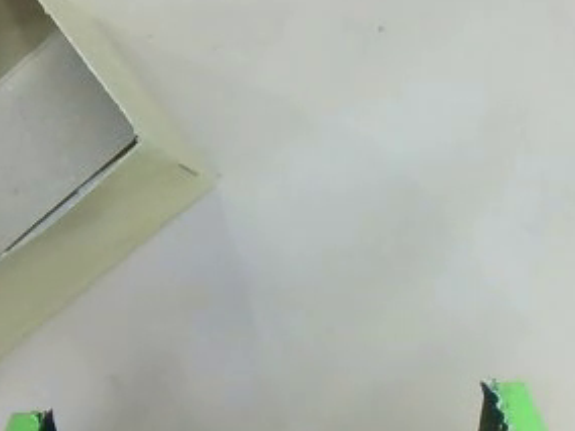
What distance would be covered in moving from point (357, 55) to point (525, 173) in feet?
0.23

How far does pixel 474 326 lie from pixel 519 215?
0.130ft

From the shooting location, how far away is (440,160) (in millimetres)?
239

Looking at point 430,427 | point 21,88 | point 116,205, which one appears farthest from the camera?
point 21,88

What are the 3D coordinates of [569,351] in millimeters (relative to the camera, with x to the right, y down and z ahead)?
(94, 45, 230)

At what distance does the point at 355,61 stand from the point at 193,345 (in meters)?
0.11

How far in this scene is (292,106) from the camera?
9.69 inches

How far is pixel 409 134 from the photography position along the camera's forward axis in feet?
0.79

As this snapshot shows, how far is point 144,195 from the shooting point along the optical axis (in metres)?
0.19

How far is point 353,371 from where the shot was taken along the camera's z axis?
0.776 ft

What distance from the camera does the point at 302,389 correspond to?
0.24m

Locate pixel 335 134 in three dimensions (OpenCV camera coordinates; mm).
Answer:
(16, -27, 244)

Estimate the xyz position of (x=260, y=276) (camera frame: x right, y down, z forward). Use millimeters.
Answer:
(-9, 20, 242)

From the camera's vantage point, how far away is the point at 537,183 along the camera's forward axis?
0.23 m

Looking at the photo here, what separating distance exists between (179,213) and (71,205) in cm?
8.3

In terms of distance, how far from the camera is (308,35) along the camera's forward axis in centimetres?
24.8

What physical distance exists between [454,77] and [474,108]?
12 millimetres

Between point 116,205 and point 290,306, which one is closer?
point 116,205

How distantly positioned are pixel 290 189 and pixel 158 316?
2.44 inches

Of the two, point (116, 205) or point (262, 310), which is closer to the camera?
point (116, 205)

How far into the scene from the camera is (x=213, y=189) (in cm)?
24.6

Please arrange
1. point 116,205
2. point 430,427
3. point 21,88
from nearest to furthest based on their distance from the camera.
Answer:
1. point 116,205
2. point 430,427
3. point 21,88

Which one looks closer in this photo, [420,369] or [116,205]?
[116,205]
